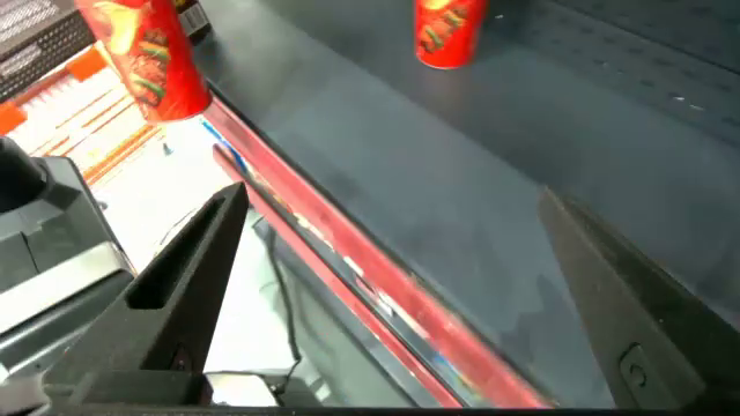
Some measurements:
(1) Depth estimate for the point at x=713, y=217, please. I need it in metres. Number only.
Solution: 0.322
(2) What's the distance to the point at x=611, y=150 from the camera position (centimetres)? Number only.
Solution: 36.0
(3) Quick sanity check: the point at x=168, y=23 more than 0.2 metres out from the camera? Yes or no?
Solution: yes
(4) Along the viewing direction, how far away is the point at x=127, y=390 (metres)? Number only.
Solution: 0.061
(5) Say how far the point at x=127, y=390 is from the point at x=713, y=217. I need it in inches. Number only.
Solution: 16.9
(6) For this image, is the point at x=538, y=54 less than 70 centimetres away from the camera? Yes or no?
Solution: yes
